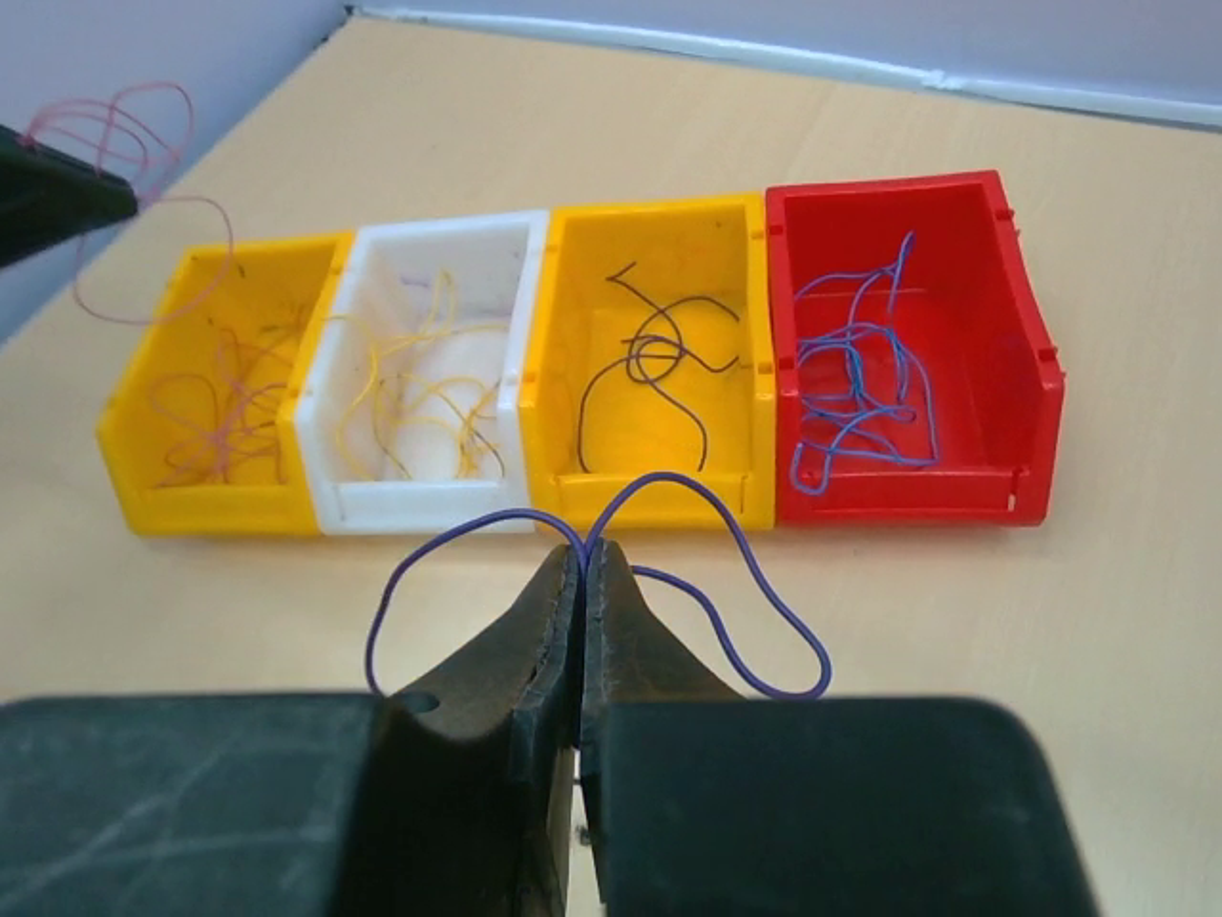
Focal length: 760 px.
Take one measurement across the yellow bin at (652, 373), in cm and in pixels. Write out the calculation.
Real span ≈ 11.7 cm
Edge pixels: (527, 362), (772, 362)
Span in the image = 772 - 527 = 245 px
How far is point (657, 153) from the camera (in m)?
0.562
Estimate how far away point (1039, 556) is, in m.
0.358
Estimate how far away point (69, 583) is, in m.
0.448
